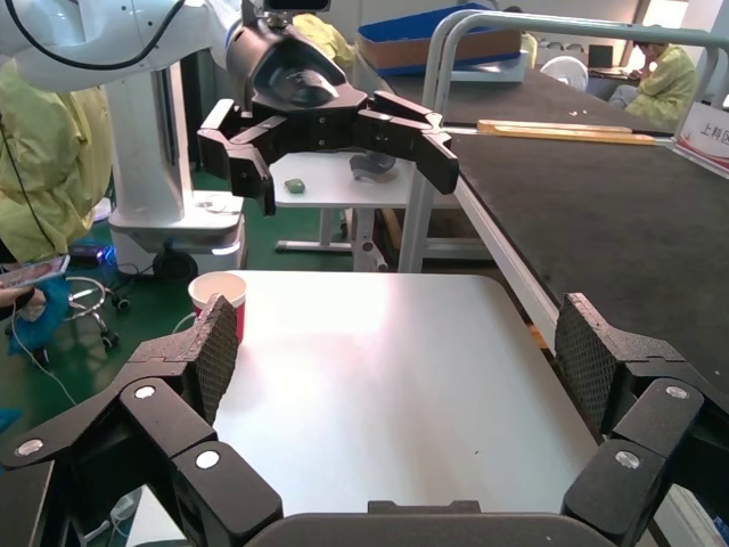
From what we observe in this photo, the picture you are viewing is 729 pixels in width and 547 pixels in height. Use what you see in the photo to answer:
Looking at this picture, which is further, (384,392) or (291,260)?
(291,260)

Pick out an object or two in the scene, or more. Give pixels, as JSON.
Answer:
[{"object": "red cup", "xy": [218, 291]}]

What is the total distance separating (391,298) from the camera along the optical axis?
96.1 cm

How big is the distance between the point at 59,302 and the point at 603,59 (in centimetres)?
558.6

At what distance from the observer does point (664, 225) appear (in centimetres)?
74.7

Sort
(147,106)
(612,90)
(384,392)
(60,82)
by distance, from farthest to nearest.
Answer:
(612,90), (147,106), (384,392), (60,82)

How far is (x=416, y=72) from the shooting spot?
1.716 metres

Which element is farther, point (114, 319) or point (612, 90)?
point (612, 90)

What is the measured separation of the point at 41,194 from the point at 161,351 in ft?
5.371

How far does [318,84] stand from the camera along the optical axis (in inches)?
13.28

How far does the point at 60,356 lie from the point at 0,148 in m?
0.831

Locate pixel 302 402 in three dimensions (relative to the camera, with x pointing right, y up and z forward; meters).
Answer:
(-0.090, -0.186, 0.713)

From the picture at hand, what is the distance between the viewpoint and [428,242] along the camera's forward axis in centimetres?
131.4

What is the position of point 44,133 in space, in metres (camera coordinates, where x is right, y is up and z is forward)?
(-0.890, 0.389, 1.372)

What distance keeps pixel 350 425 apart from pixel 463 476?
0.163m

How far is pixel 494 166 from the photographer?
93.5 cm

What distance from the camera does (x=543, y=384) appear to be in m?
0.773

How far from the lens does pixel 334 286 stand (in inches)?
38.70
